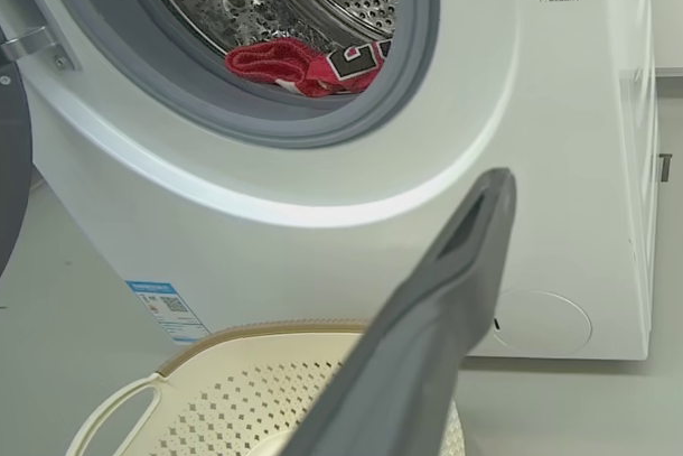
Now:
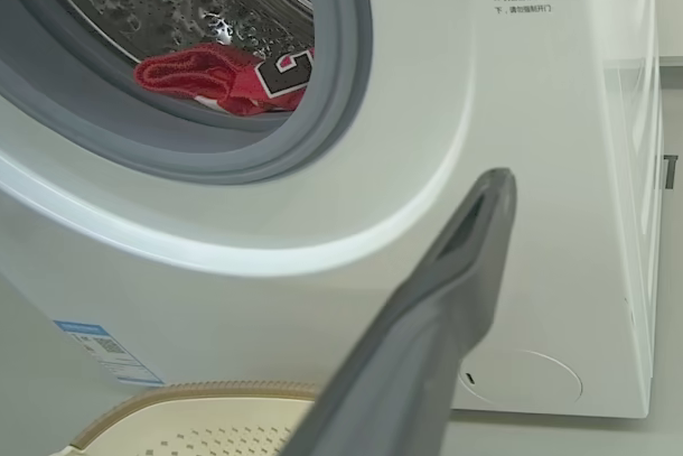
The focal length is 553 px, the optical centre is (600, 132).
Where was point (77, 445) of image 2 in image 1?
[162, 372]
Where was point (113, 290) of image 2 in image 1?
[189, 248]
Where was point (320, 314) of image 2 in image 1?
[372, 264]
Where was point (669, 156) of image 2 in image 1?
[664, 154]
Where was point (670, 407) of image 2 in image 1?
[666, 354]
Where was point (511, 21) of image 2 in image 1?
[549, 8]
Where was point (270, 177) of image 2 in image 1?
[340, 142]
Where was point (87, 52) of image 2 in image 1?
[184, 42]
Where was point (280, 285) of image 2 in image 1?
[341, 237]
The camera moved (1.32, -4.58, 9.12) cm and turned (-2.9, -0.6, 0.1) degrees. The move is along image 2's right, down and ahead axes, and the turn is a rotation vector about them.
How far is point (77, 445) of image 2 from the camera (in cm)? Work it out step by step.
Same point in image 1: (162, 372)
Lens distortion: too large to triangulate
Estimated depth ≈ 38.3 cm
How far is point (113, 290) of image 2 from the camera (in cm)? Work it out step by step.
Same point in image 1: (189, 248)
Lens distortion: too large to triangulate
Estimated depth ≈ 44.7 cm
